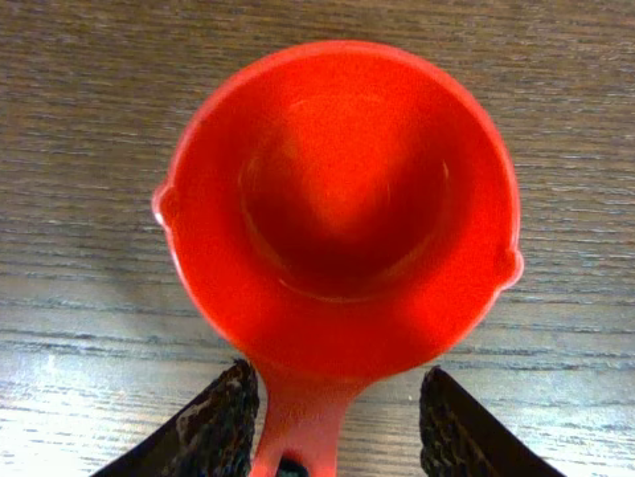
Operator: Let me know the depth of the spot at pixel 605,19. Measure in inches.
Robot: 3.6 in from the camera.
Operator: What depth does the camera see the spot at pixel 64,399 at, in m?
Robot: Estimated at 0.117 m.
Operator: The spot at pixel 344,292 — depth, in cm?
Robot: Looks like 9.8 cm.
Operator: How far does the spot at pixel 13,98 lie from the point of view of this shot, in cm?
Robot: About 10.5 cm.
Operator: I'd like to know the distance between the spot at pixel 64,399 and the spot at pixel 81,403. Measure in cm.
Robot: 0.5 cm or so.
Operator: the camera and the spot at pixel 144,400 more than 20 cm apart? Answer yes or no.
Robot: no
